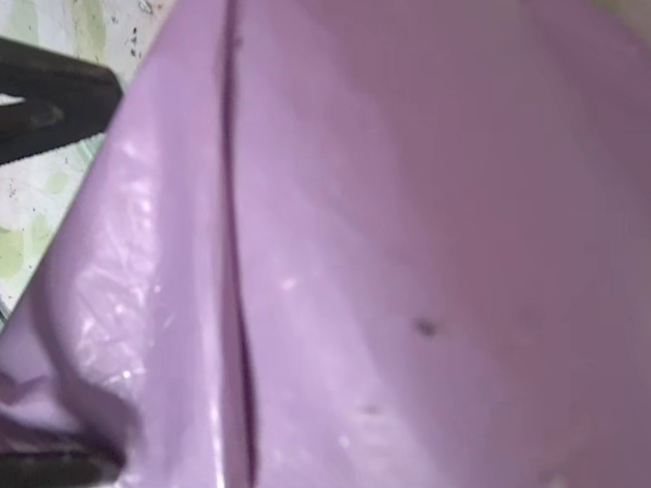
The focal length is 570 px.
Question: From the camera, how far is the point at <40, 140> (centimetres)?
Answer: Approximately 12.1 centimetres

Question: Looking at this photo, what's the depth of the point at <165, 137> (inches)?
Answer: Approximately 2.5 inches

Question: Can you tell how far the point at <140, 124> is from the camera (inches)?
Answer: Approximately 2.5 inches

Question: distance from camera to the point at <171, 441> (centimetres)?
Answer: Approximately 7.8 centimetres

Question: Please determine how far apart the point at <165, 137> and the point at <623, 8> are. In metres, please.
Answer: Approximately 0.134 metres

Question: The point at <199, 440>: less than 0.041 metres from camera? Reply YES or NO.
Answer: NO

